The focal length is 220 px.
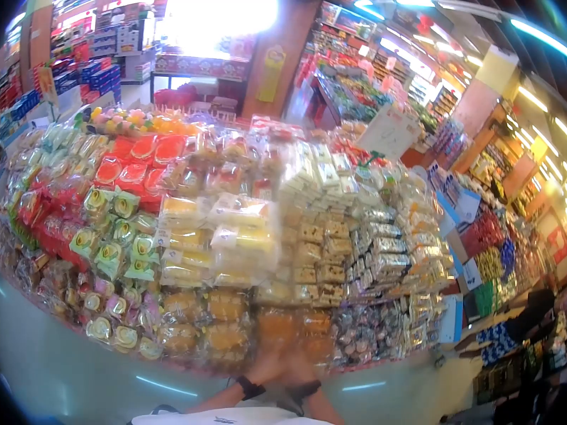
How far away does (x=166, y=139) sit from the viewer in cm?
66.9

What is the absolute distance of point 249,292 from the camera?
0.665 metres

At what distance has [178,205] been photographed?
531mm

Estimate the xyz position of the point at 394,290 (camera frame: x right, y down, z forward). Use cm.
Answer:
(39.8, 28.4, 67.5)

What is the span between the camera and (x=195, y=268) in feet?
1.807

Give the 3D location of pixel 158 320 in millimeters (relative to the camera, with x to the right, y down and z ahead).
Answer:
(-353, 308, 482)

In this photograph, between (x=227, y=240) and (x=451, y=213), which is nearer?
(x=227, y=240)

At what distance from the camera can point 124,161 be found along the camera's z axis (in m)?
0.599

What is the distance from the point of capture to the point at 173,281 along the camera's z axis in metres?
0.588

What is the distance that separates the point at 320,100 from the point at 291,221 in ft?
11.078

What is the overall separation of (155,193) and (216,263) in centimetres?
29.2

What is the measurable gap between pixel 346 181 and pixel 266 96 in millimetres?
1938

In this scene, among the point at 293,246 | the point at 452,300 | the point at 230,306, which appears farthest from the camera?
the point at 452,300

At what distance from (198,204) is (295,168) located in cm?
29.7

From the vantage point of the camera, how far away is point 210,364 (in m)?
0.498

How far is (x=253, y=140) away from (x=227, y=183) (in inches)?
28.84

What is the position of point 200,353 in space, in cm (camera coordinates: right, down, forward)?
(-23.5, 40.1, 49.0)

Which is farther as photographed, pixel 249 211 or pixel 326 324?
pixel 326 324

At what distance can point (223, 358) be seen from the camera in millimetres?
498

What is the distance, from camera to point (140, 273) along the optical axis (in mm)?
499

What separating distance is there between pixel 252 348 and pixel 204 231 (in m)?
0.385

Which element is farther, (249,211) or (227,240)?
(249,211)

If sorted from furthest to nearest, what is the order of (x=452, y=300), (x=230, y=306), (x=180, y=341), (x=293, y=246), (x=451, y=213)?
(x=451, y=213), (x=452, y=300), (x=293, y=246), (x=230, y=306), (x=180, y=341)
